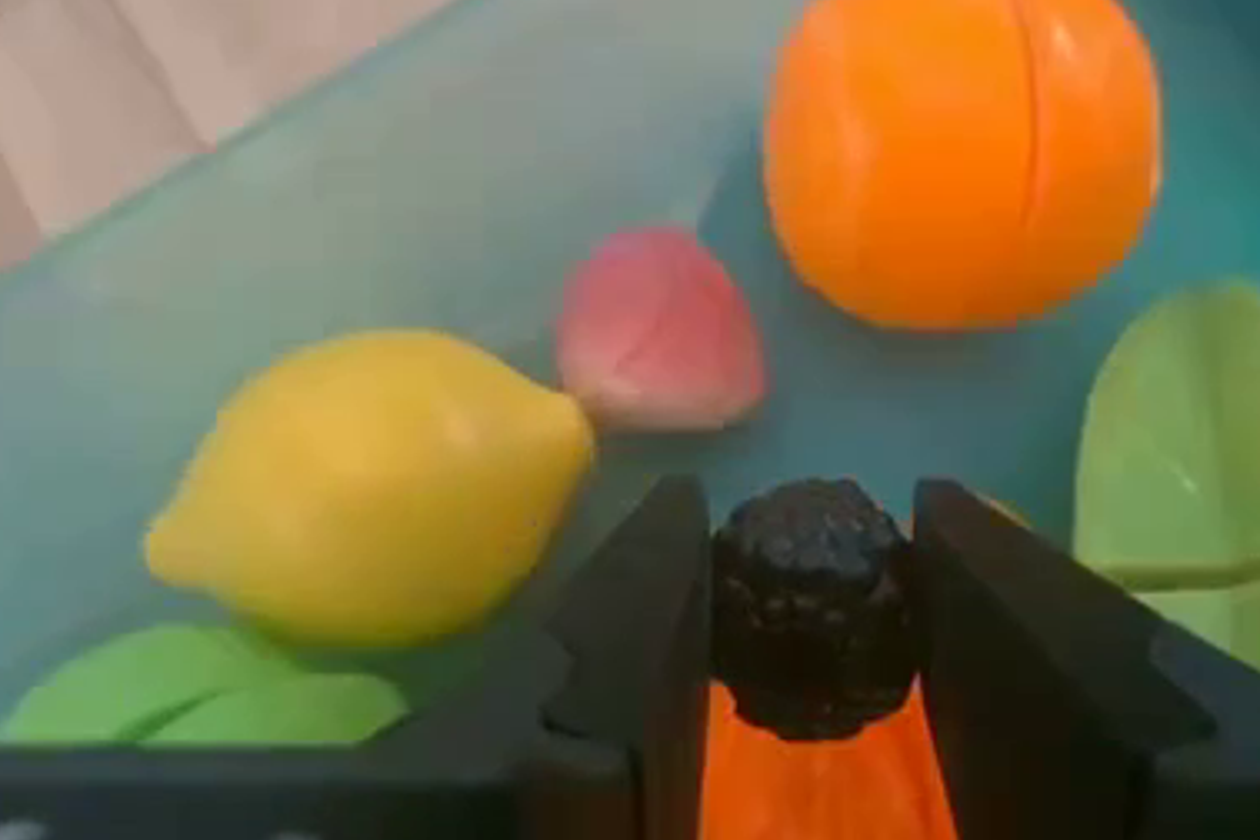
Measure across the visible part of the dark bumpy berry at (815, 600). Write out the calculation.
Real size ≈ 2.3 cm
Edge pixels: (815, 481), (815, 738)
Apparent size = 738 − 481 = 257 px
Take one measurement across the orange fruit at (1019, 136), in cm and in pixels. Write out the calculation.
Real size ≈ 5.1 cm
Edge pixels: (768, 136), (1158, 136)
Apparent size = 1158 − 768 = 390 px
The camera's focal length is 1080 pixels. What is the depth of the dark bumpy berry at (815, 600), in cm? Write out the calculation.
Distance from the camera = focal length × real size / apparent size = 1080 × 2.3 / 257 = 9.7 cm
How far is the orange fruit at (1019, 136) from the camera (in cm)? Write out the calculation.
Distance from the camera = focal length × real size / apparent size = 1080 × 5.1 / 390 = 14.1 cm
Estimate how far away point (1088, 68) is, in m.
0.134
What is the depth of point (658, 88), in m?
0.195
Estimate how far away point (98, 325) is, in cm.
18.7
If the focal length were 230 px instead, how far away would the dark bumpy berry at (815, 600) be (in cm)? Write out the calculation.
Distance from the camera = focal length × real size / apparent size = 230 × 2.3 / 257 = 2.1 cm
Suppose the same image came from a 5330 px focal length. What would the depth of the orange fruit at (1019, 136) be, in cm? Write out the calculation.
Distance from the camera = focal length × real size / apparent size = 5330 × 5.1 / 390 = 69.7 cm
